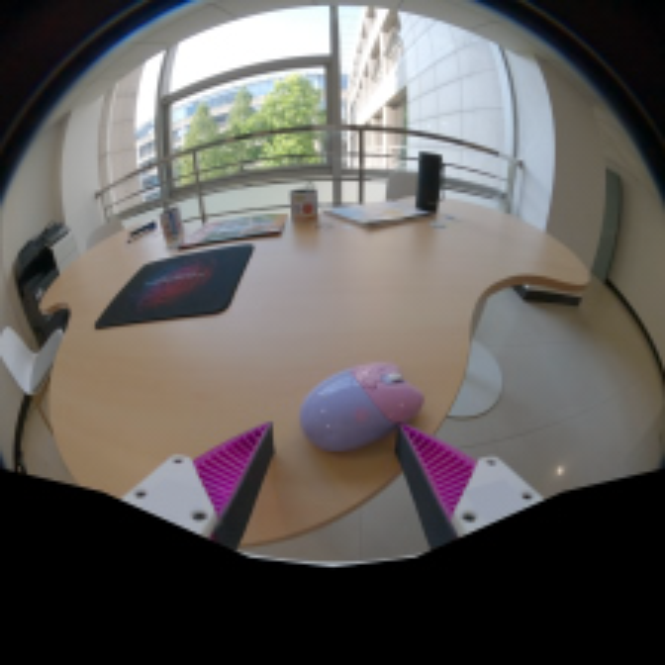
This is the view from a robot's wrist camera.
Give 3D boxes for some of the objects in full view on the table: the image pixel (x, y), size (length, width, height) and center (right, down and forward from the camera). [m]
- purple computer mouse: [351, 408]; [0.090, 0.056, 0.037]; [0.021, 0.061, 0.196] m

